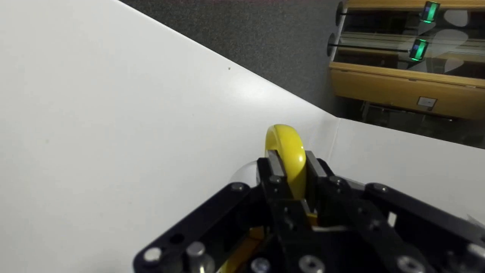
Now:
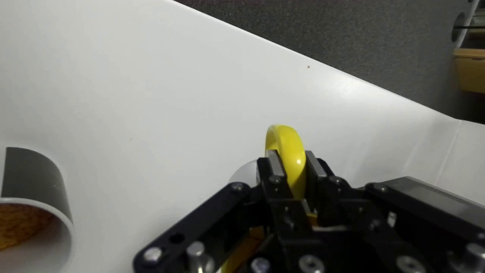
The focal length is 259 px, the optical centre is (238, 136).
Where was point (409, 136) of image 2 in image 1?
[306, 132]
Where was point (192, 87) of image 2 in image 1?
[119, 84]
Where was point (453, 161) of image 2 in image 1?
[336, 151]
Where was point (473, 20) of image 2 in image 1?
[340, 40]
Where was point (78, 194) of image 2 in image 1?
out of view
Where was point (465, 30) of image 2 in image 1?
[335, 47]
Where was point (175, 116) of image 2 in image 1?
[100, 115]
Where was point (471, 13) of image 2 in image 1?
[338, 34]
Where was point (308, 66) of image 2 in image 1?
[229, 68]
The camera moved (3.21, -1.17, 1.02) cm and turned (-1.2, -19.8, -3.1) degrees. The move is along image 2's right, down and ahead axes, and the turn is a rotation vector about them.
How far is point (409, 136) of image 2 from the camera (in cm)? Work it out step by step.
Same point in image 1: (306, 132)
Lens distortion: small
With the camera's turn undone = (306, 132) rotated by (1.2, 19.8, 3.1) degrees = (416, 132)
Parallax in x = 416 − 409 = 7 px, too small to triangulate
Depth by eye ≈ 83.3 cm
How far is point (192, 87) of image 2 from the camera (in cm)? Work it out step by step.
Same point in image 1: (119, 84)
Lens distortion: small
With the camera's turn undone = (119, 84) rotated by (1.2, 19.8, 3.1) degrees = (218, 80)
Parallax in x = 218 − 192 = 26 px
Pixels from centre = 218 − 238 = -20 px
Depth = (focal length × move right − pixels from centre × move ahead) ÷ parallax = (259 × 3.21 − (-20) × 1.02) ÷ 26 = (831.39 − (-20.4)) ÷ 26 = 851.79 ÷ 26 = 32.8 cm
